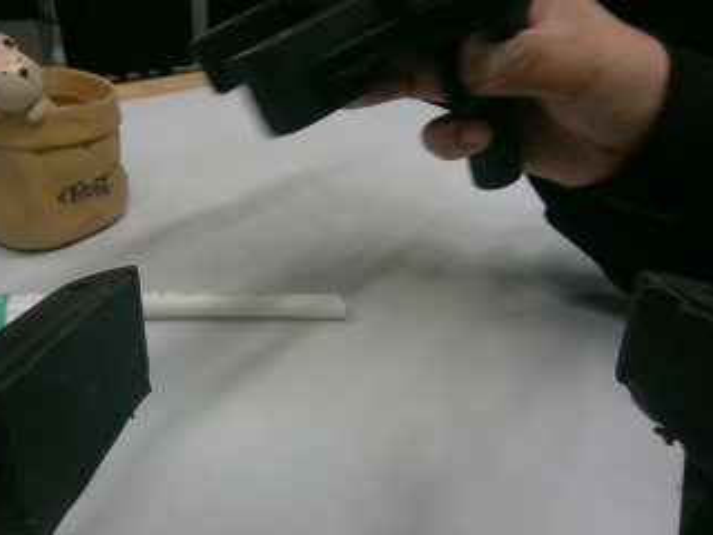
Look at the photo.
Tell me how far it is between point (x=201, y=326) and point (x=518, y=279). (in centimetres) Just the number. 20.3
Report the depth value at point (x=228, y=460). (in centimetres) Just the number. 18.1
Camera-to-point (x=529, y=241) range, in centimetres? Just the number. 36.8
Point (x=373, y=27) is how far from the camera, in centimetres? Just the number. 13.1
